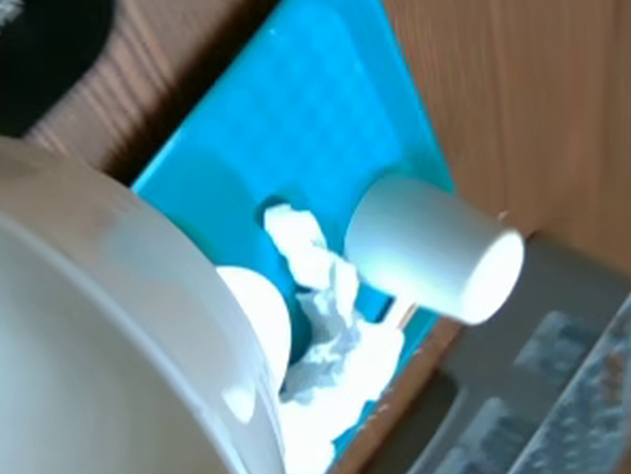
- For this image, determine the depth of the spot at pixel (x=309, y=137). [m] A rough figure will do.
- 0.36 m
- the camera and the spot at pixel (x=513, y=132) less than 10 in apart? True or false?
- false
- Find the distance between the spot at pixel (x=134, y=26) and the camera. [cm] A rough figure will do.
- 26 cm
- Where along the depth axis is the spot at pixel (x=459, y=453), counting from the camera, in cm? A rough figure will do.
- 57 cm
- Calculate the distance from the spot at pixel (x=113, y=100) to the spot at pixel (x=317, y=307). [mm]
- 170 mm
